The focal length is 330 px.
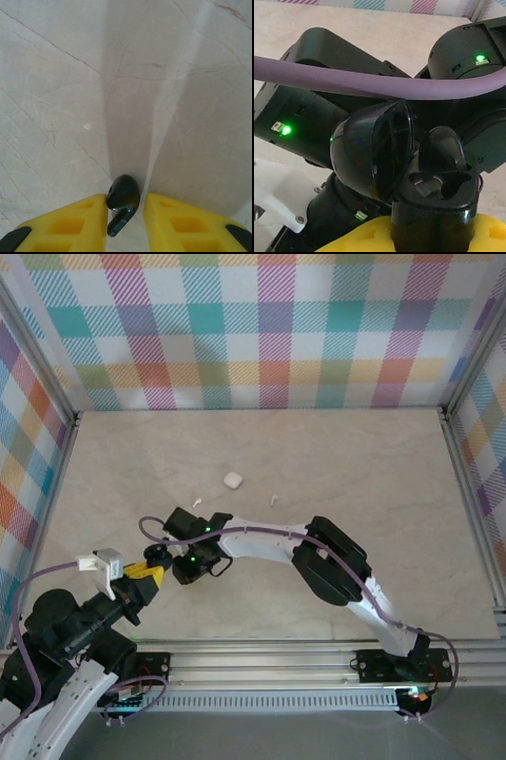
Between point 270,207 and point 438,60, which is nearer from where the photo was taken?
point 438,60

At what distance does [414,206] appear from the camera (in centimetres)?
7.3

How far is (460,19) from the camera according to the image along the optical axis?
0.964m

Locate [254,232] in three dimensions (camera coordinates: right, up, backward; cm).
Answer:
(-11.9, -10.2, -34.3)

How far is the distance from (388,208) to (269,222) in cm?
17.9

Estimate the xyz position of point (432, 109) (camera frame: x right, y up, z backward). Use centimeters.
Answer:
(3.2, 1.0, -19.8)

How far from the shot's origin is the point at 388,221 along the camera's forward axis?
8.7 centimetres

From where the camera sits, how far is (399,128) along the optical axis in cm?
9.4

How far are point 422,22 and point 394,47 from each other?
0.629ft

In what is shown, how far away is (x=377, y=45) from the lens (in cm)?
68.8

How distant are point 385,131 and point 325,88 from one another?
39mm

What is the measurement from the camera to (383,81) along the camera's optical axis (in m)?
0.116

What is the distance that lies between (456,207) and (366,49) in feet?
2.022

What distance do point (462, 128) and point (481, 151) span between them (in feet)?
0.053

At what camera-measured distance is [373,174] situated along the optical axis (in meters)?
0.076

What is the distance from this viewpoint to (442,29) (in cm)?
85.8

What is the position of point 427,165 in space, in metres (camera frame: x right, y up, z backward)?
(0.013, -0.011, -0.090)

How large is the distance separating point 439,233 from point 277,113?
125mm

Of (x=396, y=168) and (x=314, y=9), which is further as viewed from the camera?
(x=314, y=9)

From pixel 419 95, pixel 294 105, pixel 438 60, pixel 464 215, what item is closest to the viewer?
pixel 464 215

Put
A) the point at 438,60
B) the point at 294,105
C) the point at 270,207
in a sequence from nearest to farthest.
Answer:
the point at 294,105, the point at 438,60, the point at 270,207

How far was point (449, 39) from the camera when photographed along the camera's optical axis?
0.202 meters

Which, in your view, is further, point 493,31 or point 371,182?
point 493,31
